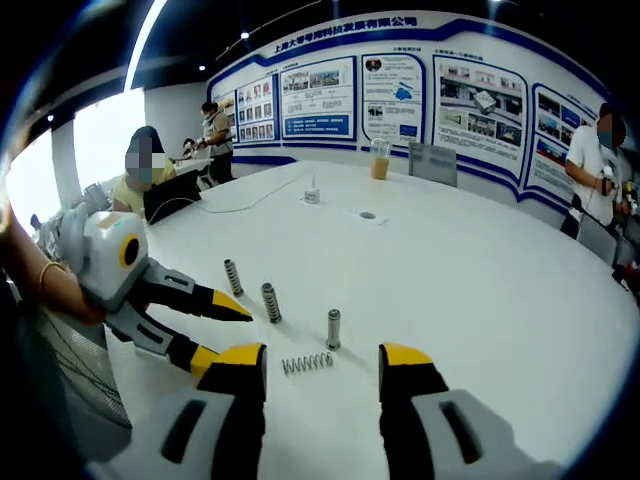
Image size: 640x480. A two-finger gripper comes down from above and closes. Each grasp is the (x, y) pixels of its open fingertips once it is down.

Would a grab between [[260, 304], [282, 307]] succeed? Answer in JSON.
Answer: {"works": true}

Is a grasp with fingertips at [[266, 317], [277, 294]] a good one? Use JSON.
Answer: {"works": true}

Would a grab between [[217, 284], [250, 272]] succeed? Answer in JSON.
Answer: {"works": true}

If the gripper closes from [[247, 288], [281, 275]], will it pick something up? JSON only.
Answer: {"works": false, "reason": "misses"}

